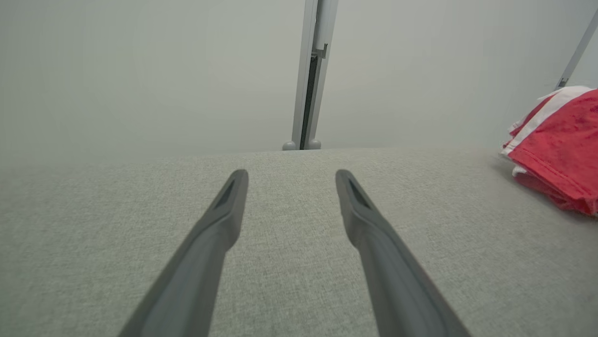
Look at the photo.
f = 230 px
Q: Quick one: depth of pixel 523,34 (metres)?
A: 0.70m
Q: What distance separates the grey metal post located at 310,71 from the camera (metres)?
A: 0.62m
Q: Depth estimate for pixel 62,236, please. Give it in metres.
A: 0.18m
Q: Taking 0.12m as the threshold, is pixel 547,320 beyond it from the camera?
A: yes
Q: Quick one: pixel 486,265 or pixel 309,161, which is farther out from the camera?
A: pixel 309,161
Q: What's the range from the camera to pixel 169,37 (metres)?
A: 0.47m
